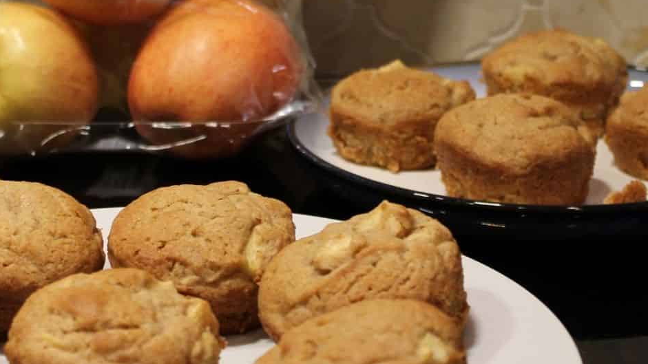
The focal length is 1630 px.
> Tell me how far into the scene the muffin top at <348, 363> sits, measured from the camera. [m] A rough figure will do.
0.50 m.
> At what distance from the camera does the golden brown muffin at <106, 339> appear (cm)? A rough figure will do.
52 cm.
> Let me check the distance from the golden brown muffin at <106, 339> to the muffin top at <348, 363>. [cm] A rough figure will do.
8 cm.
